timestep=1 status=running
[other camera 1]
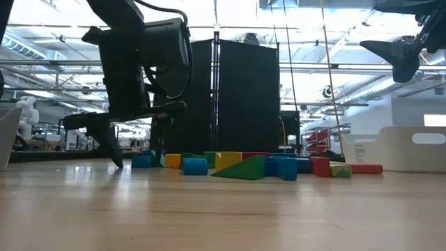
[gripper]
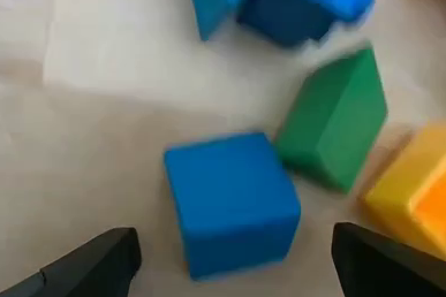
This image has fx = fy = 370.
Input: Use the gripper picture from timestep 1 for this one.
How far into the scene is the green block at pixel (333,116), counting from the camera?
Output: ~9.2cm
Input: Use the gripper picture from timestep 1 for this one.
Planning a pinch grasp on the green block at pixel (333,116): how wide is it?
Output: ~2.6cm
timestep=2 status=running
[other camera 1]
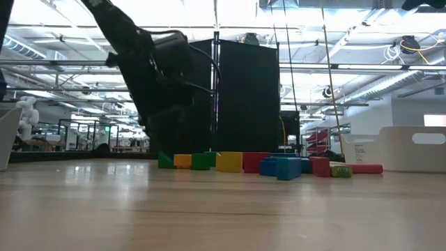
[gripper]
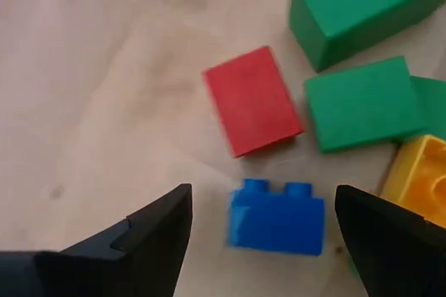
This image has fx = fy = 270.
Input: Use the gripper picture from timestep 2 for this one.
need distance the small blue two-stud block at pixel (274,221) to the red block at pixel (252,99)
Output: ~4.7cm
